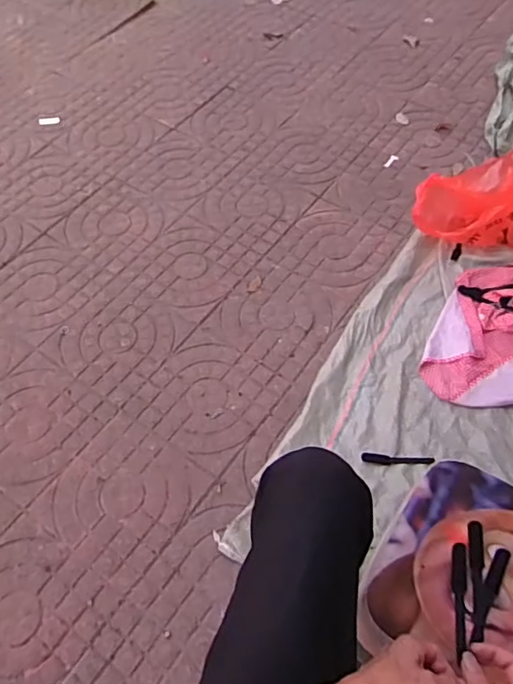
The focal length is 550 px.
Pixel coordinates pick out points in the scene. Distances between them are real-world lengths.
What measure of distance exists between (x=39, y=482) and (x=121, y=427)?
17.9cm

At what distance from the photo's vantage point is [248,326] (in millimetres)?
1222

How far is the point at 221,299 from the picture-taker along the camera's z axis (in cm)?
125.5

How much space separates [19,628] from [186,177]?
1.100m

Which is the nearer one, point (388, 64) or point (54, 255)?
point (54, 255)

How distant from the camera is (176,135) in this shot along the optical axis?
1.572 m

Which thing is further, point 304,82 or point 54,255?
point 304,82

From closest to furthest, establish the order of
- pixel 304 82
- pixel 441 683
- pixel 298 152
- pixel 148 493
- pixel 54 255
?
pixel 441 683 → pixel 148 493 → pixel 54 255 → pixel 298 152 → pixel 304 82

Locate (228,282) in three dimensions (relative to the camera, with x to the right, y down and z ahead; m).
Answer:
(-0.066, -0.139, 1.280)

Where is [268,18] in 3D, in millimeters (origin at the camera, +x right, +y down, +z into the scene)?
(43, -1131, 1912)

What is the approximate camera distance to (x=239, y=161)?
59.35 inches

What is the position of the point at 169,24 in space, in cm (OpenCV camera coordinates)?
(-30.3, -110.0, 189.4)

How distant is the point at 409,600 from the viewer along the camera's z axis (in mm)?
679

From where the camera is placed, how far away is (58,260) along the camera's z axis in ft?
4.364

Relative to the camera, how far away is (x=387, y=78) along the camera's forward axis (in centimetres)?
172.9

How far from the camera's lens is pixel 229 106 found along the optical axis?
5.399ft

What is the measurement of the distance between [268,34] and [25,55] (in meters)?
0.809

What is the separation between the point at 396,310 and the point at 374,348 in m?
0.115

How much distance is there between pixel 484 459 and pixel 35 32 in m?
1.925

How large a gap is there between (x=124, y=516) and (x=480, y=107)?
5.008 feet

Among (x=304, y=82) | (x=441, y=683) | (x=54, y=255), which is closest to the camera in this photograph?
(x=441, y=683)

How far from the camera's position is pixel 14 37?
1.843m
